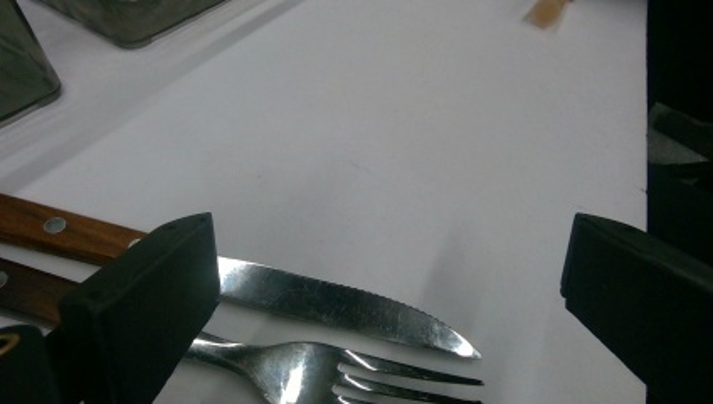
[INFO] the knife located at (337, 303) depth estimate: 4.9 inches.
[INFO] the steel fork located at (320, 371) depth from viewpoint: 4.4 inches.
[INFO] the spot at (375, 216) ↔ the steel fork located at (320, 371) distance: 2.5 inches.
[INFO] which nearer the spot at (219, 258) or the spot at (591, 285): The spot at (591, 285).
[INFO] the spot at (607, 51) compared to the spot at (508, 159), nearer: The spot at (508, 159).
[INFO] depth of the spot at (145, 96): 6.6 inches.
